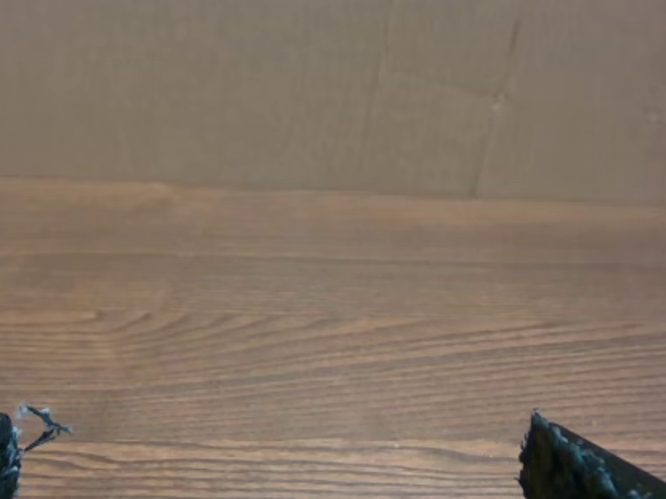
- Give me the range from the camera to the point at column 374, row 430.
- The camera is 31.6 centimetres from the point at column 374, row 430.
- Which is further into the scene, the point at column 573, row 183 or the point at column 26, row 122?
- The point at column 573, row 183, by depth.
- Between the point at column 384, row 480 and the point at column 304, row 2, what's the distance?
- The distance is about 45.9 centimetres.
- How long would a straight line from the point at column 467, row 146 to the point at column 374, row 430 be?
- My estimate is 42.1 centimetres.
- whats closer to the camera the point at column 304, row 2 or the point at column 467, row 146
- That's the point at column 304, row 2.
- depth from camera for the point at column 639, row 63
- I'd say 62.6 centimetres.
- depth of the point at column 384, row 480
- It's roughly 28.6 centimetres from the lens.
